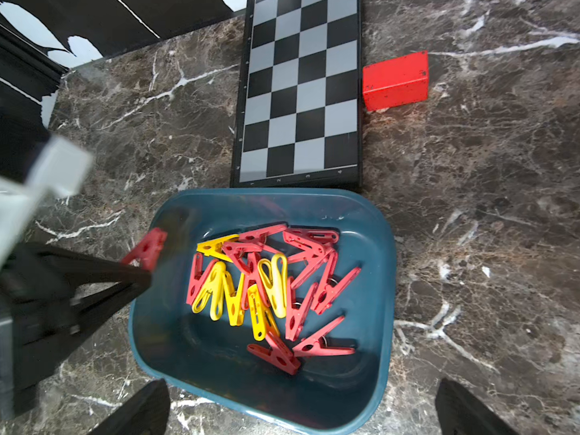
1. If someone accidentally deleted half the image and the red block @ [394, 79] vanished, which half went, left or right?
Right
2. Dragging the red block @ [394, 79] to the left in the image: away from the centre or toward the centre?
Toward the centre
